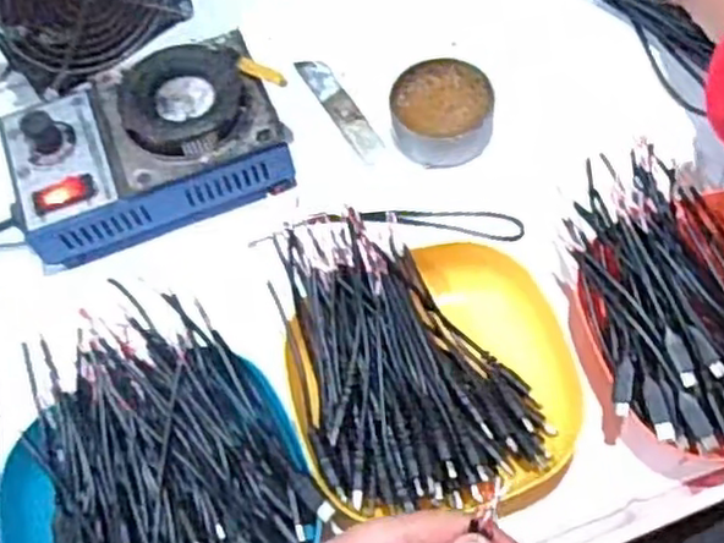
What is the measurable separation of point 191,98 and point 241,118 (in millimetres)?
29

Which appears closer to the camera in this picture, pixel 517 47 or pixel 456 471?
pixel 456 471

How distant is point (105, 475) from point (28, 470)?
0.038 m

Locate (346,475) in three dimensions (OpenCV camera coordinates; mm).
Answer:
(-6, 96, 404)

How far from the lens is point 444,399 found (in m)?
0.408

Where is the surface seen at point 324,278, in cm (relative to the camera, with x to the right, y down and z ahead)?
(-1.8, 0.3, 44.3)

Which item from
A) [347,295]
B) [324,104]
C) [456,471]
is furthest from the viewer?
[324,104]

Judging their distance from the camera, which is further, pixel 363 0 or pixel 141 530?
pixel 363 0

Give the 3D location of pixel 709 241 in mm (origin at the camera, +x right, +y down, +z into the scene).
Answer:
(187, -16, 443)

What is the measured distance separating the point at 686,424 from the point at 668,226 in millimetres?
106

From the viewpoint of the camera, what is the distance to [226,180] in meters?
0.495

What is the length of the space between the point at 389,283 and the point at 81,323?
0.504 feet

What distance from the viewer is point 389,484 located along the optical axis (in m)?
0.396

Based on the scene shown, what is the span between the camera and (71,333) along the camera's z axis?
0.436m

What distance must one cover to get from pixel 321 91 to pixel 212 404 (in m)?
0.225

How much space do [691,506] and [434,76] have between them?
11.39 inches

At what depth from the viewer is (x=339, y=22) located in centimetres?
58.8

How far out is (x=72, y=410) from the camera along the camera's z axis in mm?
429

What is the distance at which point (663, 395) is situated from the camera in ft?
1.292

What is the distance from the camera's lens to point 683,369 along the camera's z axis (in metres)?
0.395

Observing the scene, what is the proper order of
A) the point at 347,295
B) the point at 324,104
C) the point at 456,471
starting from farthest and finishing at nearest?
the point at 324,104, the point at 347,295, the point at 456,471

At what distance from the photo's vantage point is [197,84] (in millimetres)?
491

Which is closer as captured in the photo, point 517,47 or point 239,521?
point 239,521
